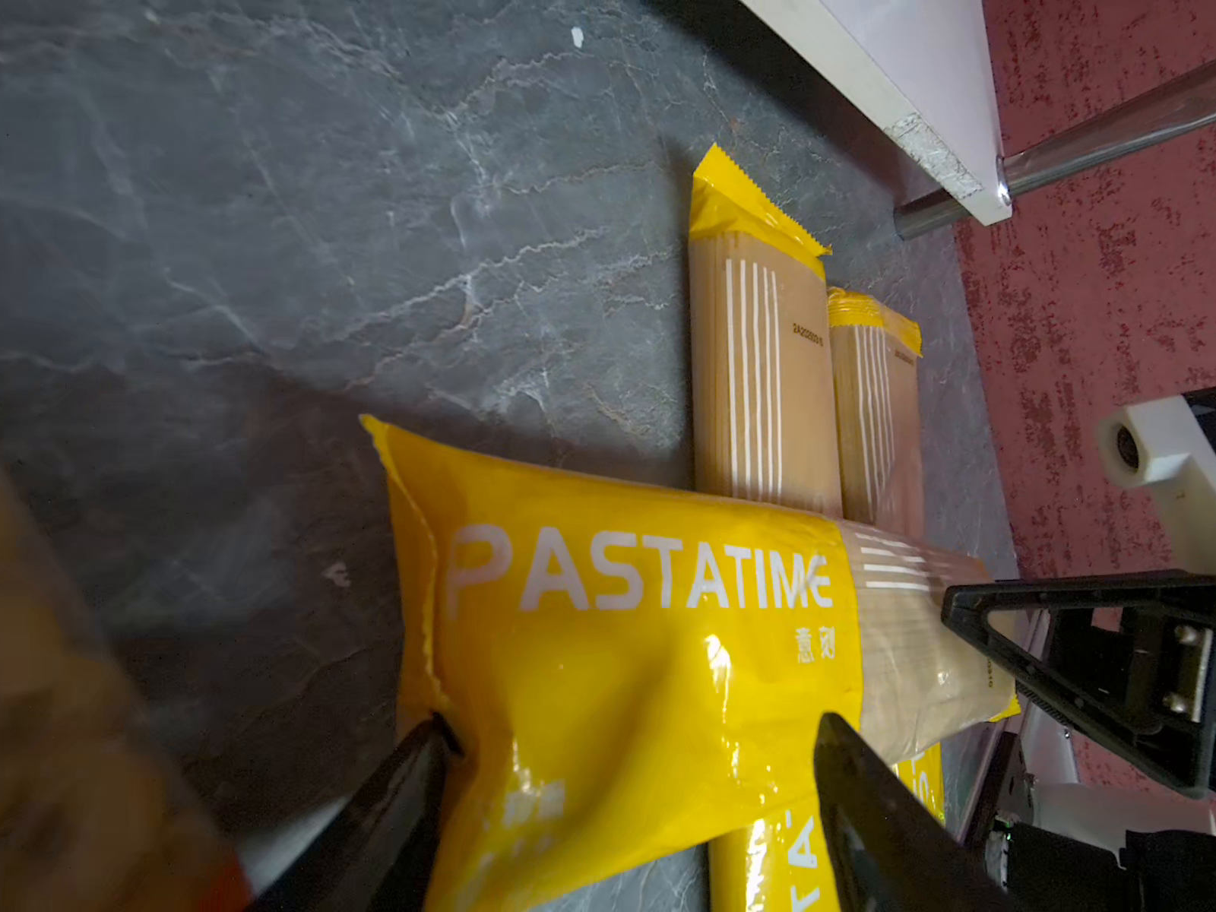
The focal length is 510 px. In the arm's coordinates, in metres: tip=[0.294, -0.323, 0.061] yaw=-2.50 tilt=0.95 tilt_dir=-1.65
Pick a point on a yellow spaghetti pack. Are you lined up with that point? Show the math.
Yellow spaghetti pack: at (638, 638)
Where the gripper would land, going straight down: (611, 743)
Gap right in the picture ≈ 0.008 m
Gap up in the picture ≈ 0.018 m
Picture right, in the arm's axes = (cos(yaw), sin(yaw)) = (cos(-2.50), sin(-2.50)) = (-0.801, -0.598)
Picture up, in the arm's axes = (-sin(yaw), cos(yaw)) = (0.598, -0.801)
Move = gap right × picture right + gap up × picture up = 0.008 × (-0.801, -0.598) + 0.018 × (0.598, -0.801) = (0.004, -0.019) m
New position = tip + move = (0.294, -0.323) + (0.004, -0.019) = (0.298, -0.342) m
Distance to move = √(0.004² + (-0.019)²) = 0.019 m
Lined up (within 0.02 m)? 0.019 < 0.02, so yes
